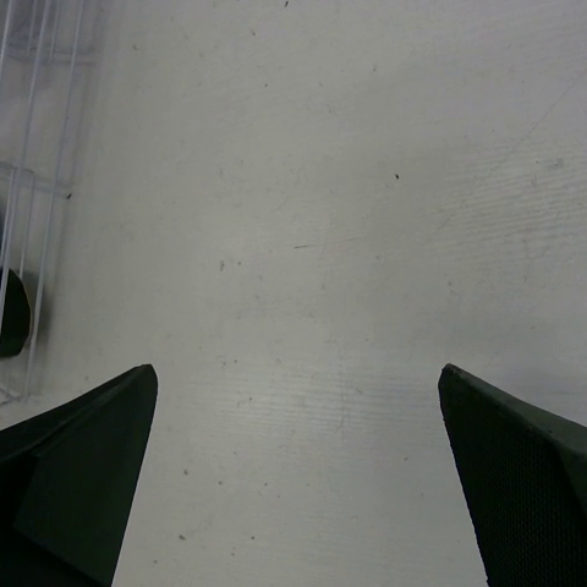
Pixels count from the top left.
How far apart are the fingertips and the rack seen at (21, 45), in millimetres? Use a full sentence.
=> The separation between the fingertips and the rack seen at (21, 45) measures 440 mm.
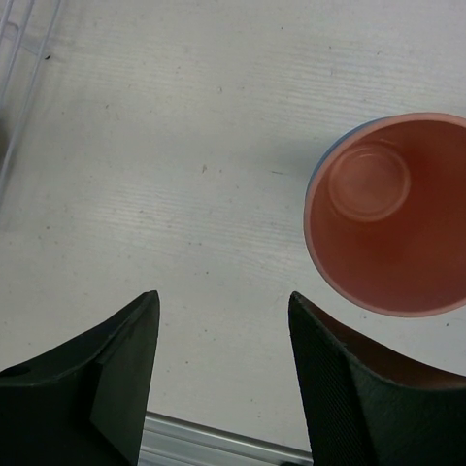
How far apart are the fingertips and the salmon-pink tumbler seen at (416, 201), in millimetres? Use a full sentence.
=> The separation between the fingertips and the salmon-pink tumbler seen at (416, 201) measures 175 mm.
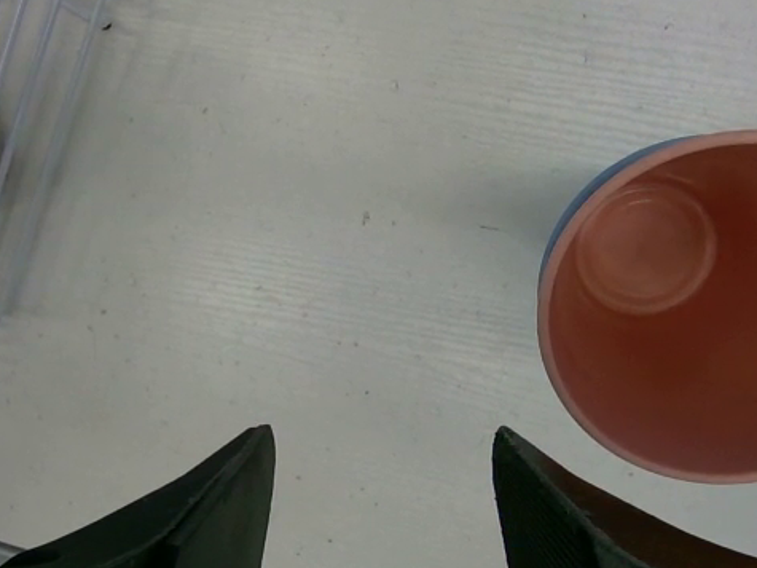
How far apart are the fingertips and the salmon-pink tumbler seen at (709, 294), in millimetres? Use a full sentence.
=> The separation between the fingertips and the salmon-pink tumbler seen at (709, 294) measures 175 mm.
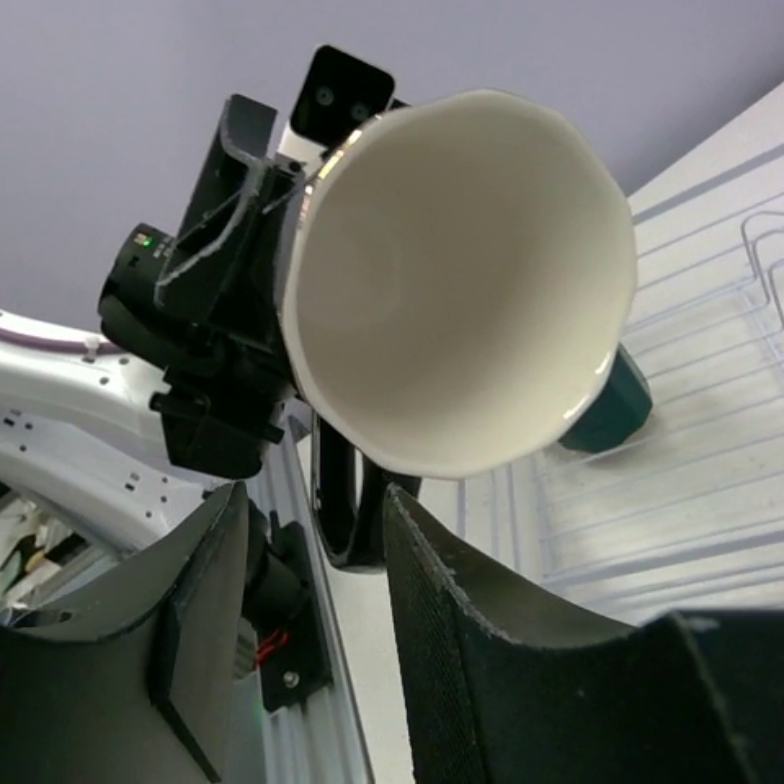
How far apart are the fingertips and the white mug seen at (461, 270), in millimetres? Use a full sentence.
=> The separation between the fingertips and the white mug seen at (461, 270) measures 76 mm.
